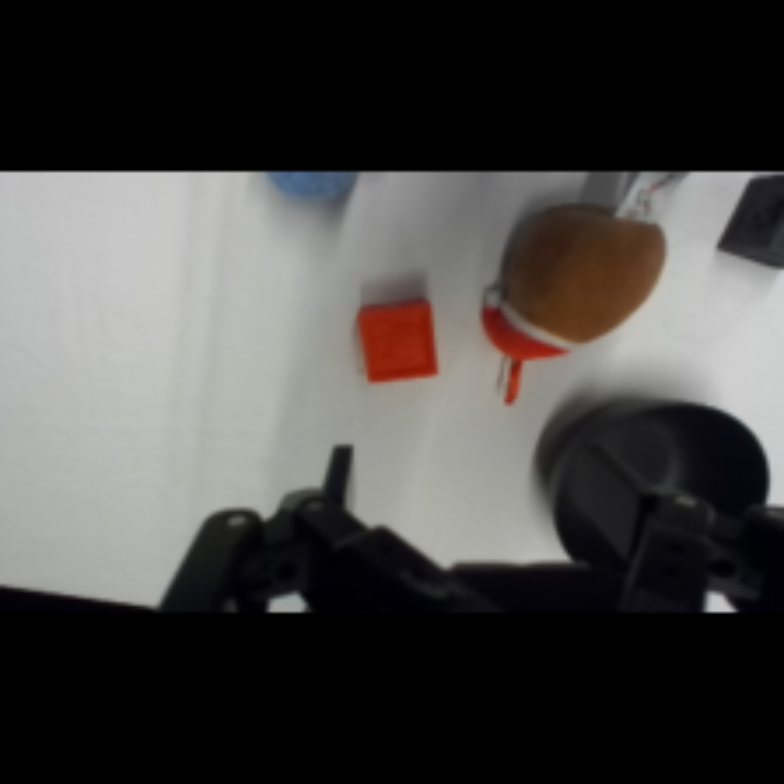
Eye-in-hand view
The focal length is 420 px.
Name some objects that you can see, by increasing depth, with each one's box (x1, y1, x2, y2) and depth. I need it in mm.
1. brown plush toy: [483, 206, 665, 402], 281 mm
2. black box: [718, 175, 784, 270], 319 mm
3. red square block: [357, 301, 438, 385], 321 mm
4. black bowl: [539, 402, 770, 570], 386 mm

